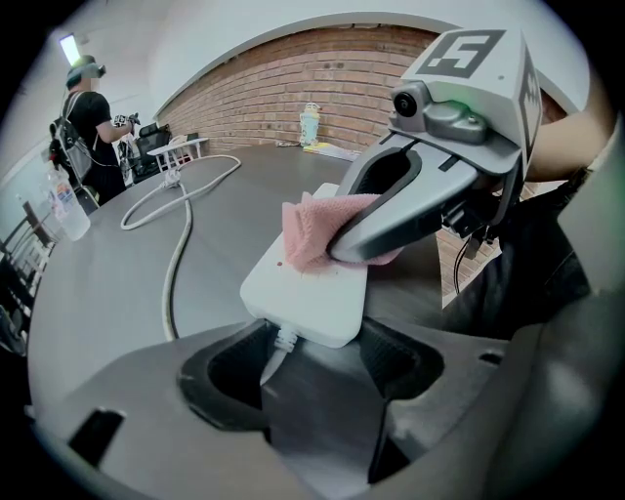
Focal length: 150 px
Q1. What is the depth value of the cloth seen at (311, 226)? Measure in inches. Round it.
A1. 4in

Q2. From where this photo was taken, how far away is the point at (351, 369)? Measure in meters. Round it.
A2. 0.09m

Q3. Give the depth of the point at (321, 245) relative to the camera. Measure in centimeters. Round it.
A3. 11cm

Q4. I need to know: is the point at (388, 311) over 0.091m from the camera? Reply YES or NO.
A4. YES

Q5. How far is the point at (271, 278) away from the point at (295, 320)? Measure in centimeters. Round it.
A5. 3cm

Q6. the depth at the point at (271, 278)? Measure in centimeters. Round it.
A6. 10cm

